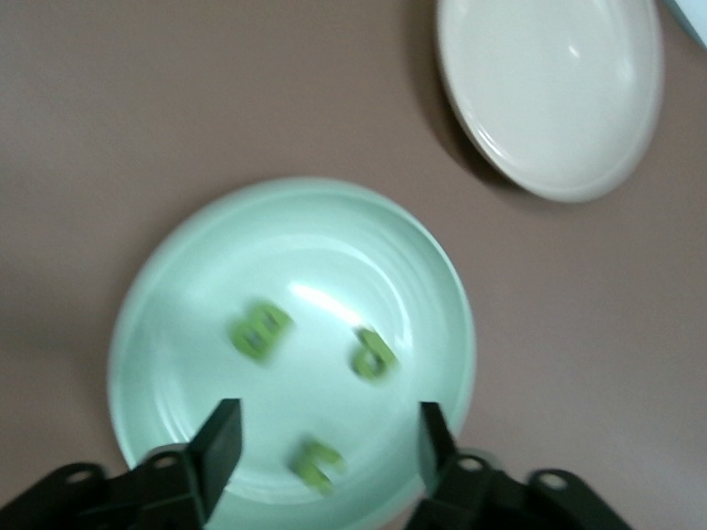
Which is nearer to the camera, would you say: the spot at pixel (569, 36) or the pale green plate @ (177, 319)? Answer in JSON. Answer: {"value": "pale green plate @ (177, 319)"}
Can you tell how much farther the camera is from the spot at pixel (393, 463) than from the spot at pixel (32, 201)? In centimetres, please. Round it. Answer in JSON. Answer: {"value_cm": 6}
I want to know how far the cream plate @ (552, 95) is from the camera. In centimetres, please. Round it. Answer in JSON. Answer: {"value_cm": 31}
